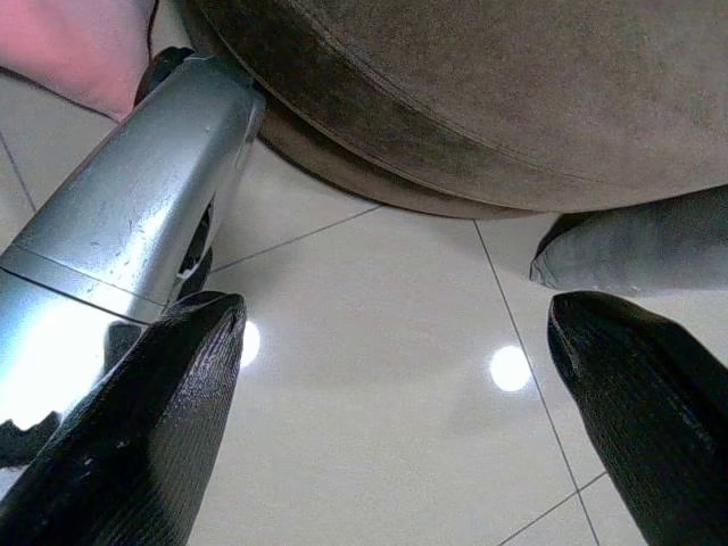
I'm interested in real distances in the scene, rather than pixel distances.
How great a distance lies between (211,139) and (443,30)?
0.573 ft

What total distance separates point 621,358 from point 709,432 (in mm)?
17

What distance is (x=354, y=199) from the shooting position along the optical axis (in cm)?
64.8

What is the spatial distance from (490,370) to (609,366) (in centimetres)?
63.9

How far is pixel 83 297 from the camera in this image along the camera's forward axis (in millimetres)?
200

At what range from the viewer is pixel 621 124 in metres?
0.357

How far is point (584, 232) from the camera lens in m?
0.698

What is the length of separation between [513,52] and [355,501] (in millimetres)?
553

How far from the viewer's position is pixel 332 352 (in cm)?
61.8

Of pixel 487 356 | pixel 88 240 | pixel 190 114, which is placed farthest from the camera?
pixel 487 356

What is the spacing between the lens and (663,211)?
22.00 inches

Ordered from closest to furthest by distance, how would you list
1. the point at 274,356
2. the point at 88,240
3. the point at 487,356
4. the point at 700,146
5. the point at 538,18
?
1. the point at 88,240
2. the point at 538,18
3. the point at 700,146
4. the point at 274,356
5. the point at 487,356

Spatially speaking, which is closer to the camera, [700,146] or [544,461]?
[700,146]

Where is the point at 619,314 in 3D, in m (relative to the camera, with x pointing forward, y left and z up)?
(0.081, -0.045, -0.008)

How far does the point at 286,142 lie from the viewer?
1.828 feet

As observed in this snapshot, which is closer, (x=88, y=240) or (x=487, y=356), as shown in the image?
(x=88, y=240)

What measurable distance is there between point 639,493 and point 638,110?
361 millimetres

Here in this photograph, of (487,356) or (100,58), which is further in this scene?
(487,356)

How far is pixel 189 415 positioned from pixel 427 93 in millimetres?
311

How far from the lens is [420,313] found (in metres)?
0.666

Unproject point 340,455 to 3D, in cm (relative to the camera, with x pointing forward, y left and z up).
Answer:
(61.0, 2.9, -24.6)

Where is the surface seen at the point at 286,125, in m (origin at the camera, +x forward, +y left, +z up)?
(0.510, 0.085, 0.158)

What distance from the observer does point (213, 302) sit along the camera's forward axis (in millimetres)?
94
